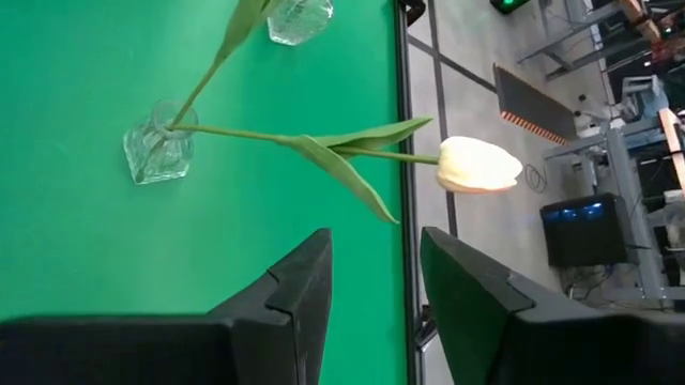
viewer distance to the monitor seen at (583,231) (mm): 2331
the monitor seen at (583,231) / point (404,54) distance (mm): 2308
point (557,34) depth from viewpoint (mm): 2831
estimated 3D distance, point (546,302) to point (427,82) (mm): 2229
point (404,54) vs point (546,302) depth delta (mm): 612
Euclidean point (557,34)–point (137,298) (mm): 3465
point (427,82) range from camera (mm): 2128
